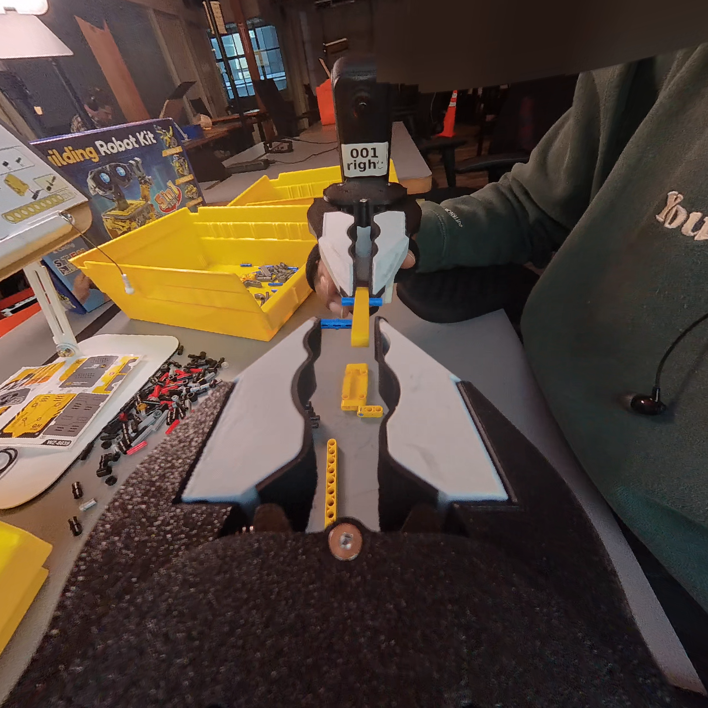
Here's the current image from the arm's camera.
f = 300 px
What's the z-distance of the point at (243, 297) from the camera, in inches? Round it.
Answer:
13in
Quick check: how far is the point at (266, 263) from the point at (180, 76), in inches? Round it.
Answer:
268in
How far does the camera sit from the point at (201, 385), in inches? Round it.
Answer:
13in
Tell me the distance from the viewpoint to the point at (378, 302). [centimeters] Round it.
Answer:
18cm
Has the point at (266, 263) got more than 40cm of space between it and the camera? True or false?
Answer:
true
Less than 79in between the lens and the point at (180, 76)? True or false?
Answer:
false
